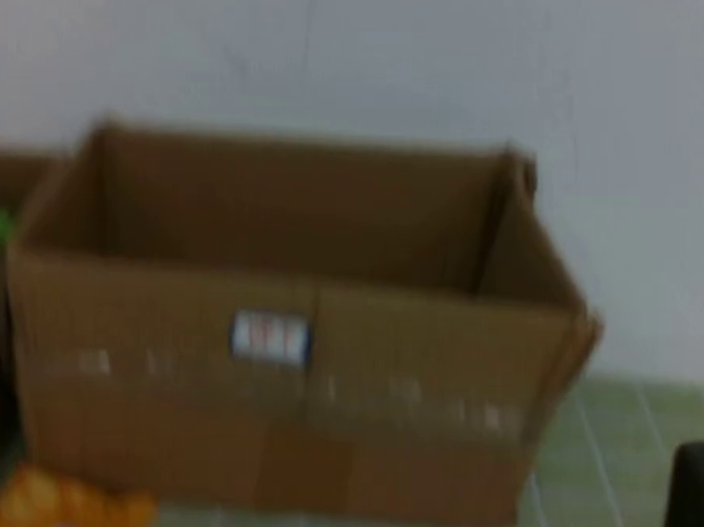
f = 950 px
Input: Is the breadth of the brown box at (174,198) smaller than 42 centimetres? True or false?
Output: True
Input: checking depth order, the yellow snack packet at (51,518) or the brown box at (174,198) nearer the camera?
Output: The yellow snack packet
